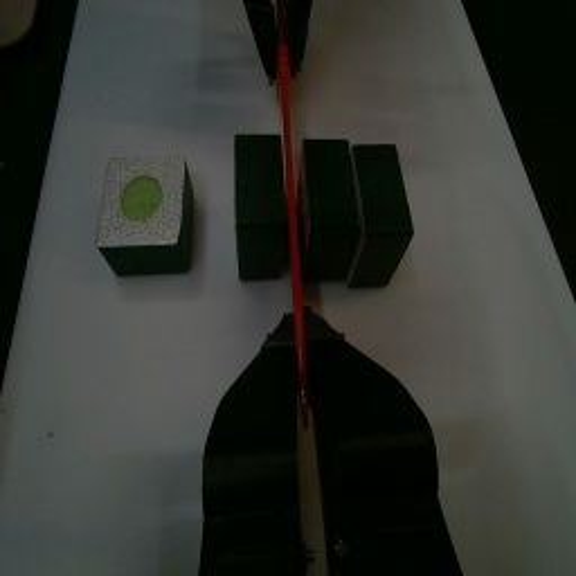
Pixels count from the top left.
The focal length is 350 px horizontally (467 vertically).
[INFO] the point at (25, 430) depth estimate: 133 millimetres
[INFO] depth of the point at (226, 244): 165 millimetres
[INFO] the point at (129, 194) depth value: 149 millimetres
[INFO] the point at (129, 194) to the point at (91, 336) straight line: 48 millimetres
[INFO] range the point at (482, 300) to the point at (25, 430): 198 millimetres
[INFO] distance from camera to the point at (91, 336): 146 millimetres
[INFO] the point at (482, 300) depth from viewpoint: 160 millimetres
